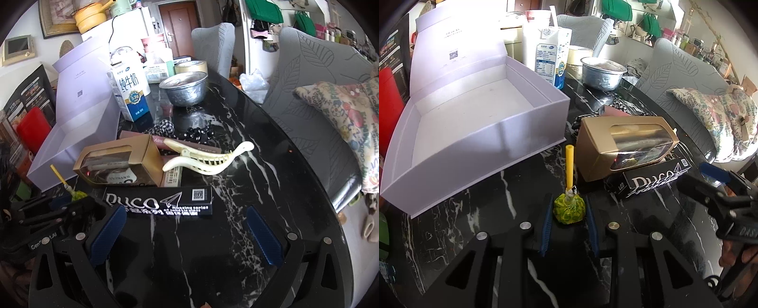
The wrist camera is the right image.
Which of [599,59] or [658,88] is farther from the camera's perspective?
[658,88]

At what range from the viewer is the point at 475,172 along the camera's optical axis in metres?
0.12

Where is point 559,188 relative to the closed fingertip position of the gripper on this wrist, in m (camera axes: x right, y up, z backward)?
(-0.008, 0.007, -0.009)

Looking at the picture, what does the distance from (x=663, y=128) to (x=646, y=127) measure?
2.5cm

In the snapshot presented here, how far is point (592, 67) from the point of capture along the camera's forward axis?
221 mm

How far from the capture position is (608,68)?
0.904 feet

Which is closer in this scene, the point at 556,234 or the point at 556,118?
the point at 556,234

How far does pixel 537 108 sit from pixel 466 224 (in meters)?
0.12

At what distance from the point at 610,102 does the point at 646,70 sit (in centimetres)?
35.9

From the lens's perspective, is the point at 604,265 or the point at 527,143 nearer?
the point at 604,265

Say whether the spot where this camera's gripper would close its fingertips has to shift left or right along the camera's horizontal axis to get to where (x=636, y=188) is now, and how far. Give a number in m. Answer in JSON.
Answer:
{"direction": "right", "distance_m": 0.063}

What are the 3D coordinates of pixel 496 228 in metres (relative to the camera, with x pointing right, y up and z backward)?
(-0.063, -0.060, -0.107)

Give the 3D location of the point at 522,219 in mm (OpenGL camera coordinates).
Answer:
(-39, -52, -117)

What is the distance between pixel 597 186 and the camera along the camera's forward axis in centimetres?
14.5

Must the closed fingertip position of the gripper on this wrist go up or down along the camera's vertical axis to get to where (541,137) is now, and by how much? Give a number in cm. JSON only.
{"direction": "up", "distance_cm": 5.9}

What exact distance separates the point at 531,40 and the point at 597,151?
0.994 feet

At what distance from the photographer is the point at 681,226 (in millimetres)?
123

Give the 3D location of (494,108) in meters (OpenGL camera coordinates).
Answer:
(-0.114, 0.080, -0.194)

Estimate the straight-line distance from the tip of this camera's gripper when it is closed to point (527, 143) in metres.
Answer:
0.07

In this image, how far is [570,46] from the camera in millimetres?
364

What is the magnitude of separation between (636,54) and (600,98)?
213.8 centimetres

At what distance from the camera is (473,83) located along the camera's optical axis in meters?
0.22

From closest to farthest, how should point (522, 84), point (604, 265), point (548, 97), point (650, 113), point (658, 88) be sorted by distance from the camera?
point (604, 265) < point (548, 97) < point (522, 84) < point (650, 113) < point (658, 88)

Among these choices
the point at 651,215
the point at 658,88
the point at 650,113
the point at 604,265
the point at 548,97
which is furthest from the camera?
the point at 658,88

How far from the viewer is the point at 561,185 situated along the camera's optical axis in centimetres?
14.2

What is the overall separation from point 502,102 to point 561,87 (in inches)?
4.24

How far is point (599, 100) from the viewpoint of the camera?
248 mm
